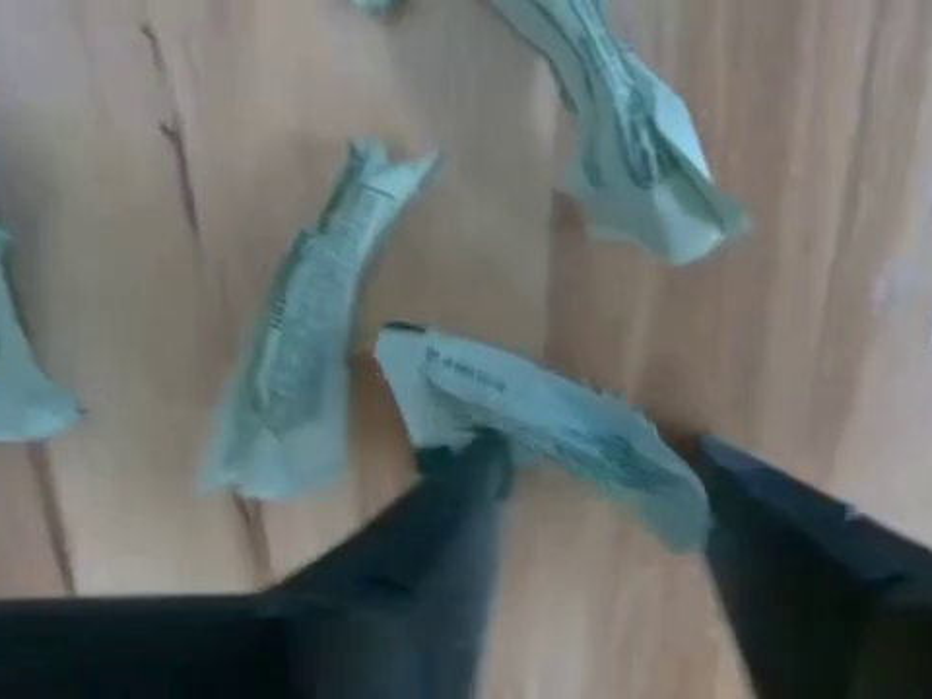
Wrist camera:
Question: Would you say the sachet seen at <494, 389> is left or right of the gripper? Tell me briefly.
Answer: The sachet seen at <494, 389> is positioned to the gripper's left.

